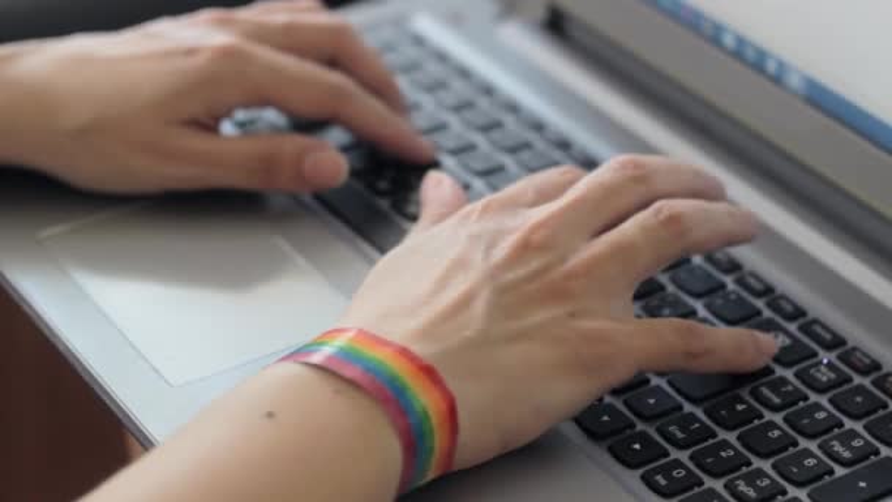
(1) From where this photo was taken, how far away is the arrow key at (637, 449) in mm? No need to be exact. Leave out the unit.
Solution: 634
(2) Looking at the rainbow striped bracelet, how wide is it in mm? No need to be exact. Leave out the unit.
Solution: 18
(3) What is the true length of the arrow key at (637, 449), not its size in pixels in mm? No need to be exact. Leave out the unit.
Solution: 18
